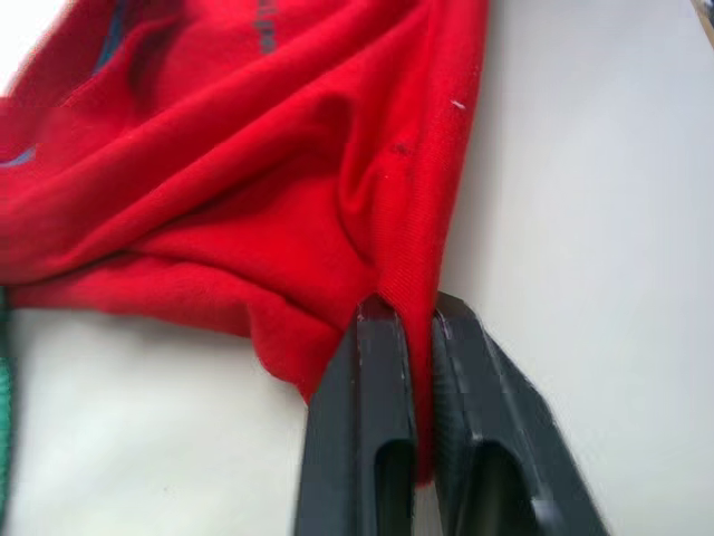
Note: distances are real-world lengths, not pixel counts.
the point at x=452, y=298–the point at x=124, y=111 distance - 13.7 centimetres
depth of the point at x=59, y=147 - 14.2 centimetres
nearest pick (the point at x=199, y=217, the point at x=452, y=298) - the point at x=452, y=298
